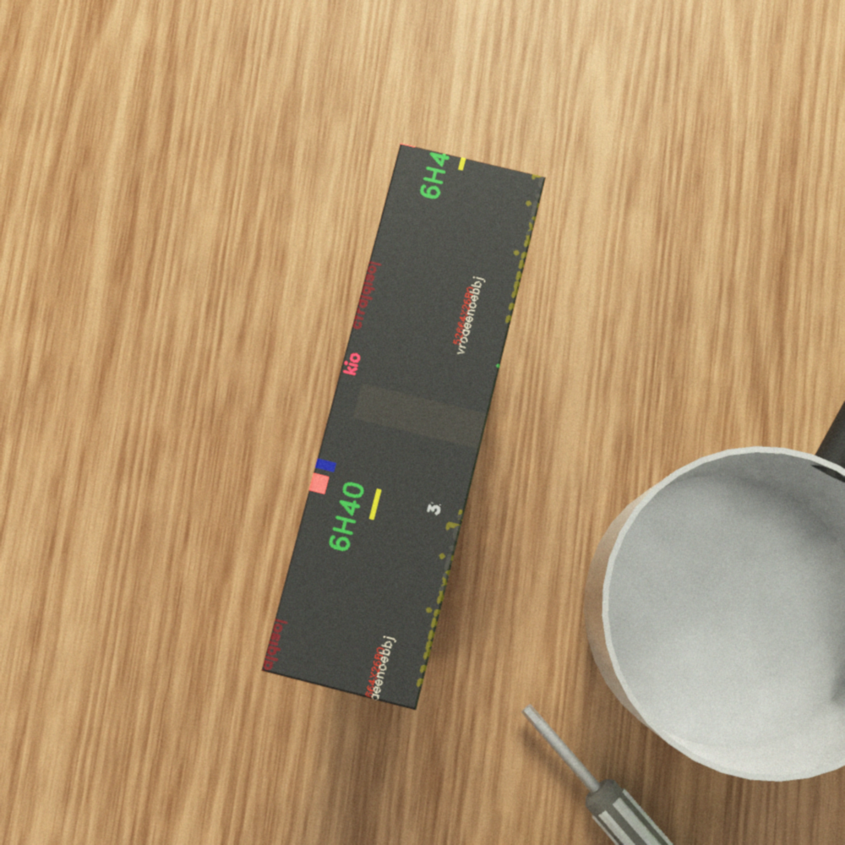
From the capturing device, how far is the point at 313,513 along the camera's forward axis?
16.15 inches

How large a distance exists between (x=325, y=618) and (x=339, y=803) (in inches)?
12.77

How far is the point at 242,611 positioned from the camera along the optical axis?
2.318ft

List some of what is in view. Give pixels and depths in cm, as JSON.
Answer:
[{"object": "pot", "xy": [732, 609], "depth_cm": 70.0}]

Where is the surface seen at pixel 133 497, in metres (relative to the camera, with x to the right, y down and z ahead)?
(-0.175, 0.045, 0.717)

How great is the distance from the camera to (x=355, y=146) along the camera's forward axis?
0.748 metres

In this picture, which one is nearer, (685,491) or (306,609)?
(306,609)

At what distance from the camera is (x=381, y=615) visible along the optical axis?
1.329 ft

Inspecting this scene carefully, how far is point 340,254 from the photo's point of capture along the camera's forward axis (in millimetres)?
738

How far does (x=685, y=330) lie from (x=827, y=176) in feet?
0.443

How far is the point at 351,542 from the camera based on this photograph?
1.341ft

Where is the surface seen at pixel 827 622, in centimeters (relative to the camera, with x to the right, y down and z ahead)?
(23.8, 11.8, 69.8)

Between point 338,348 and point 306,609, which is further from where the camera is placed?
point 338,348

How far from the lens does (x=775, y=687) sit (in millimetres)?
693

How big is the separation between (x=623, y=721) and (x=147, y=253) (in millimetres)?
405

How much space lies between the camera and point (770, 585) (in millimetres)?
702

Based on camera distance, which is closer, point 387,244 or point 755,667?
point 387,244

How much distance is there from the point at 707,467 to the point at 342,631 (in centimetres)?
32.5
